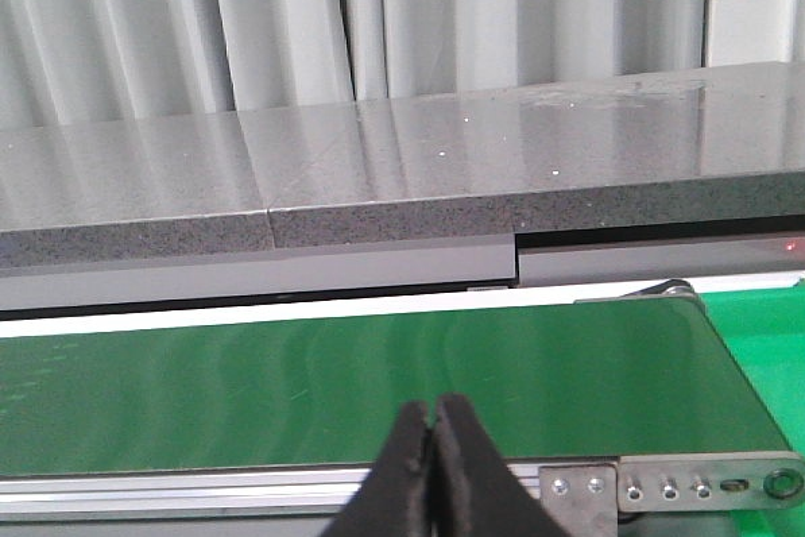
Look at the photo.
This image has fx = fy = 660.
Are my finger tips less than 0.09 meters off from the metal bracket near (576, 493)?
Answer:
No.
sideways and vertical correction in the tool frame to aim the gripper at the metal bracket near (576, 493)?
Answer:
Right by 0.062 meters, then down by 0.128 meters.
